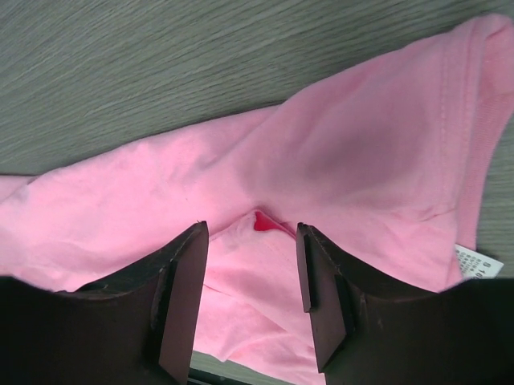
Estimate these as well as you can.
Prompt: If the gripper's lateral error is its position minus the white label at (x=477, y=265)'s, with rightward positive in the camera view, is that error negative or positive?
Response: negative

Prompt: For the slowest grab of the white label at (x=477, y=265), should the gripper parked at the right or left edge of the picture be used?
Response: left

